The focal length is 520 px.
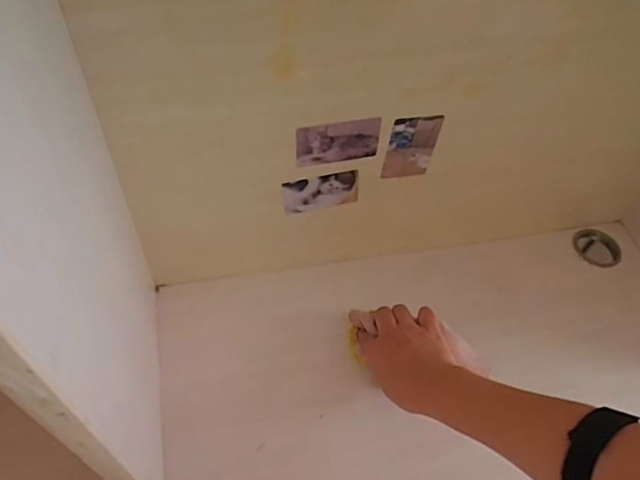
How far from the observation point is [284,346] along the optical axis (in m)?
0.62

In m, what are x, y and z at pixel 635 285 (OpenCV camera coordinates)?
(0.432, 0.063, 0.710)

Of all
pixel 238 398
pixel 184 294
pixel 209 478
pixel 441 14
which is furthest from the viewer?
pixel 184 294

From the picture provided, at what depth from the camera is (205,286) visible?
26.17 inches

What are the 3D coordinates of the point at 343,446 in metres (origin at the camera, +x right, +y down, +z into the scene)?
(0.025, 0.219, 0.550)

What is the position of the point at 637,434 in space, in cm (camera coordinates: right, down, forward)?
(21.2, 13.0, 34.6)

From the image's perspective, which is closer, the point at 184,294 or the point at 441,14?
the point at 441,14

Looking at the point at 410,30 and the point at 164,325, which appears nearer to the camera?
the point at 410,30

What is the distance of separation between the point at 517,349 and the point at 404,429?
18.4 centimetres

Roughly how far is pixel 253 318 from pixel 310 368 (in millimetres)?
95

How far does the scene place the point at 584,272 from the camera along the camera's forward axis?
28.13 inches

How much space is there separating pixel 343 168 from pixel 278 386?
0.838ft

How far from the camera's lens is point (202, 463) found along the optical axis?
1.733 ft

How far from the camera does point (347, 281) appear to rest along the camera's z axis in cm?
65.4

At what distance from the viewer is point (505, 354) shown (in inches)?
24.71

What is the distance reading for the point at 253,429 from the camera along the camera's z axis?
0.56 meters

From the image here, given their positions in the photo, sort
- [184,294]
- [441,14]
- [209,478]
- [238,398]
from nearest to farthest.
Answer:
1. [441,14]
2. [209,478]
3. [238,398]
4. [184,294]

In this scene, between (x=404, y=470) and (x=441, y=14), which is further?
(x=404, y=470)

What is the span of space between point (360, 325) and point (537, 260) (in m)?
0.29

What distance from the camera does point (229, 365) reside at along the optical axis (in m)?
0.60

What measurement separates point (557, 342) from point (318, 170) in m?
0.38

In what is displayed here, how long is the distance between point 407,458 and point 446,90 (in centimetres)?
37.7

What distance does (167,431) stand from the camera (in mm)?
546
